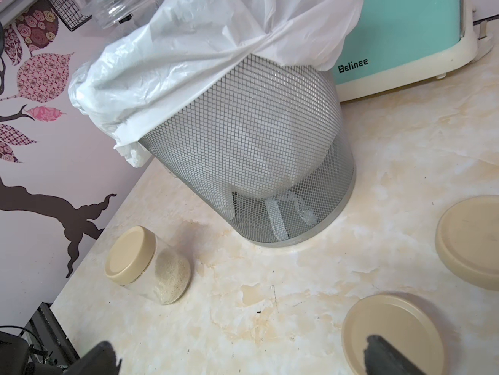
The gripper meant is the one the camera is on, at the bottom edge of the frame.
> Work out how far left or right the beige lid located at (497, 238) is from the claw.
9.0 inches to the right to line up with the beige lid located at (497, 238).
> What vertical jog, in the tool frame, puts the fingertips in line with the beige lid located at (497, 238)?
The gripper's vertical error to the beige lid located at (497, 238), expressed in its own frame, is 1.5 inches down.
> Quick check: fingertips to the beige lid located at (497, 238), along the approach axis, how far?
5.3 inches in the pointing direction.
